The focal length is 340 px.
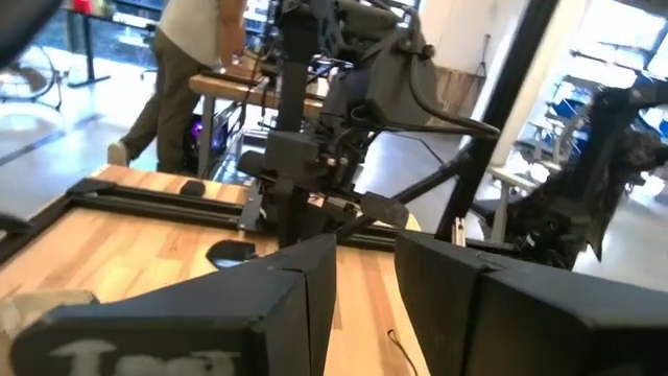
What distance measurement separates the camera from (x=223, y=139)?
2444 millimetres

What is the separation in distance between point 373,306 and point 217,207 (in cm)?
37.0

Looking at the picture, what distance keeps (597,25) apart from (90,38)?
6157 millimetres

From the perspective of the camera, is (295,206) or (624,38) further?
(624,38)

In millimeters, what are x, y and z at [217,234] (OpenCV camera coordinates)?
(-225, 82, 642)

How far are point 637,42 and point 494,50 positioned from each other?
69.42 inches

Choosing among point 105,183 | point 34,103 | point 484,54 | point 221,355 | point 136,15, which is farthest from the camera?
point 484,54

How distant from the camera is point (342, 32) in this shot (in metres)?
0.338

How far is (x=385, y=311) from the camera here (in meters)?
0.557

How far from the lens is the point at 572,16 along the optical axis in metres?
3.870

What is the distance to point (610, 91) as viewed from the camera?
0.690 meters

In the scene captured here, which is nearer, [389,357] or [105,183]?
[389,357]

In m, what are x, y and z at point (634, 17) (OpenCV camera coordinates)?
(3.758, -2.194, 4.229)

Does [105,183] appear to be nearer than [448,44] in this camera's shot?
Yes

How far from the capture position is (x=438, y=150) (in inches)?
177.73

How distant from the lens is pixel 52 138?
2.560 m

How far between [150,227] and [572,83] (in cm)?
539.1

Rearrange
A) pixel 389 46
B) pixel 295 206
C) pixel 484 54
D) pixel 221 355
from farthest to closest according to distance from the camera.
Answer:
1. pixel 484 54
2. pixel 295 206
3. pixel 389 46
4. pixel 221 355

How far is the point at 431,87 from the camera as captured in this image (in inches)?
12.12

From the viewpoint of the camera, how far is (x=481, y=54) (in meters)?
4.576

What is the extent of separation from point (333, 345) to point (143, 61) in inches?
190.60

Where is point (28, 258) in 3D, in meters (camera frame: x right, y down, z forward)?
(-0.452, 0.099, 0.492)

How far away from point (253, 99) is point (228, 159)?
29.55 inches
